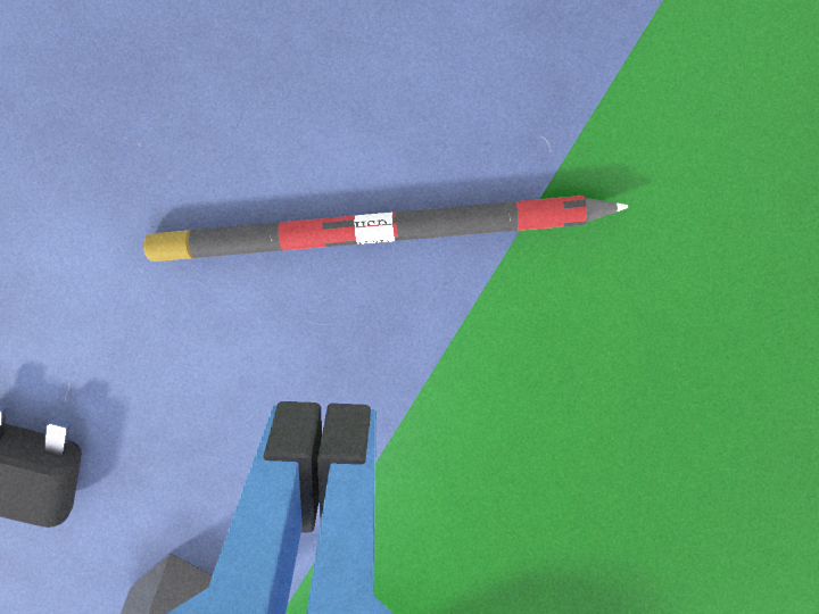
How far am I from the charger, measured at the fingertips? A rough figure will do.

17 centimeters

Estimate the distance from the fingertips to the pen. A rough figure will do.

9 centimeters

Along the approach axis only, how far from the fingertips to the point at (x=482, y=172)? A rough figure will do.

10 centimeters

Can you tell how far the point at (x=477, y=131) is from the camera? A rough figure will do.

21 centimeters

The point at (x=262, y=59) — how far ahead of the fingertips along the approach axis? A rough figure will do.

10 centimeters

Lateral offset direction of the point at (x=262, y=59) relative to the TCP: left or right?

left

